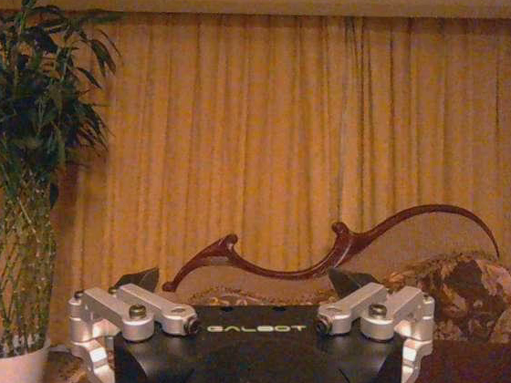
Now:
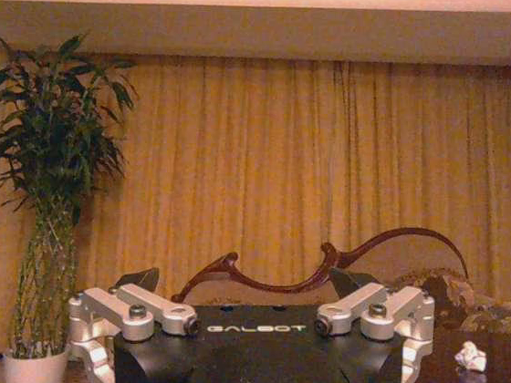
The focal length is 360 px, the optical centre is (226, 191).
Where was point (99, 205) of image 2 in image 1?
[84, 183]
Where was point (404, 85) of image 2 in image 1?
[425, 43]
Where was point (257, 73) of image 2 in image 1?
[259, 32]
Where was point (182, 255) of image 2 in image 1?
[176, 237]
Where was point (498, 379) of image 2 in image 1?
out of view
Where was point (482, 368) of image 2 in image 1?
out of view
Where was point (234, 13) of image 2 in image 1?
out of view
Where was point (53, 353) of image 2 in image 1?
[29, 350]
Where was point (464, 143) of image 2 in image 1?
[492, 109]
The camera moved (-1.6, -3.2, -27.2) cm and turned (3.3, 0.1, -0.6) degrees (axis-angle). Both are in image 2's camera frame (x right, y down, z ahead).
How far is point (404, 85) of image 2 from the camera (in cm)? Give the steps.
Match in image 1: (425, 43)
Lens distortion: small
Corrected for the turn = (425, 43) rotated by (-3.3, -0.1, 0.6) degrees = (421, 69)
Disparity in x = 421 − 404 = 17 px
Pixels from centre = 421 − 226 = 195 px
Depth = (focal length × move right − pixels from centre × move ahead) / disparity = (360 × (-1.6) − 195 × (-27.2)) / 17 = (-576 − (-5304)) / 17 = 4728 / 17 = 278.1 cm
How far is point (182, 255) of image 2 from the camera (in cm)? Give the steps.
Match in image 1: (176, 237)
Lens distortion: small
Corrected for the turn = (176, 237) rotated by (-3.3, -0.1, 0.6) degrees = (174, 258)
Disparity in x = 174 − 182 = -8 px, too small to triangulate
Estimated depth ≈ 264.5 cm
